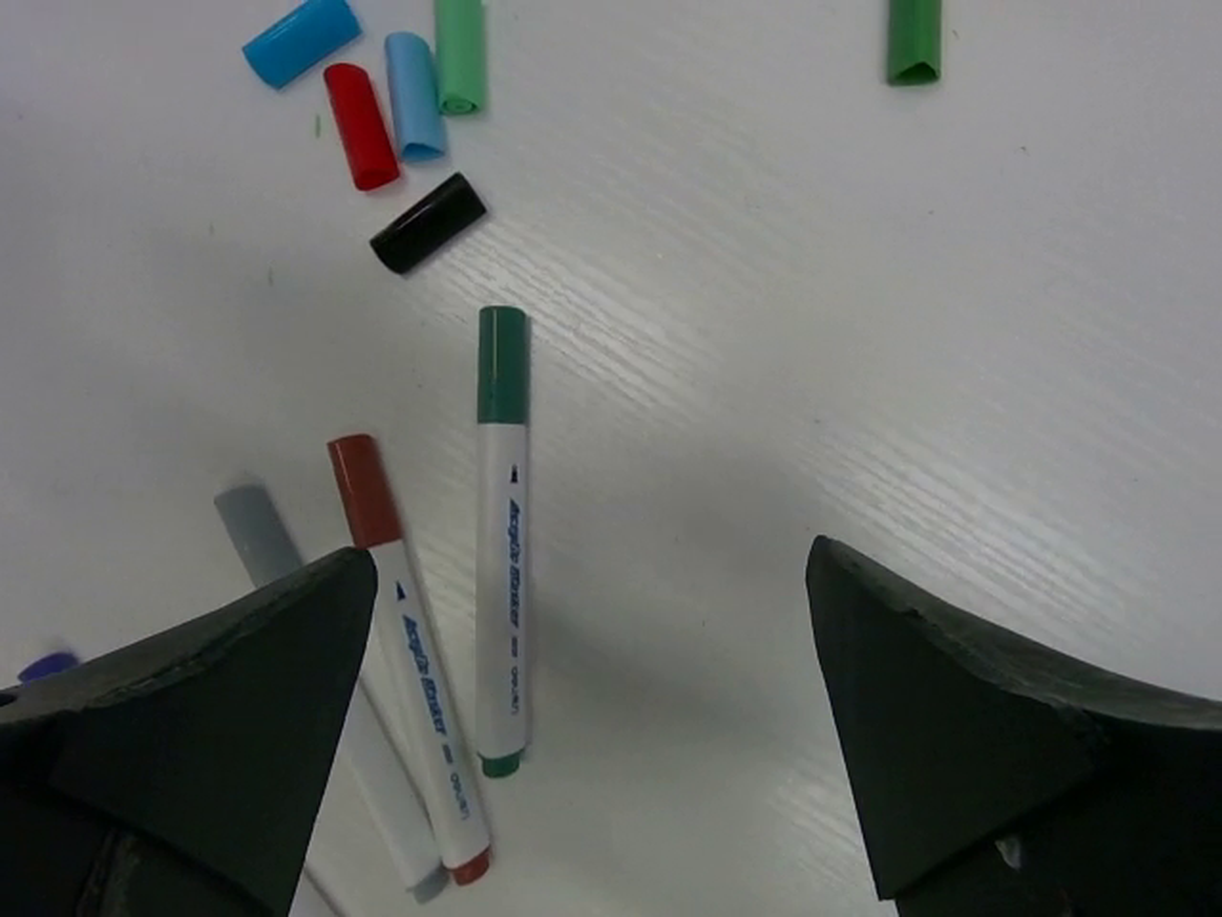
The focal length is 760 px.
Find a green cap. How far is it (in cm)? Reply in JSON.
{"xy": [503, 323], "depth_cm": 19.3}
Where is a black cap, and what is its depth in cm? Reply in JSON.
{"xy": [451, 205], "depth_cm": 19.4}
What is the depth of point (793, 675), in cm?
19.3
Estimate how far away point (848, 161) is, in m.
0.189
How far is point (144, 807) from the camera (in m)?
0.077
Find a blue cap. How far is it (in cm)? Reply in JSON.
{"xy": [409, 58], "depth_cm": 19.4}
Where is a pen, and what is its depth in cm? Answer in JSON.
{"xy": [401, 610], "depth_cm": 20.1}
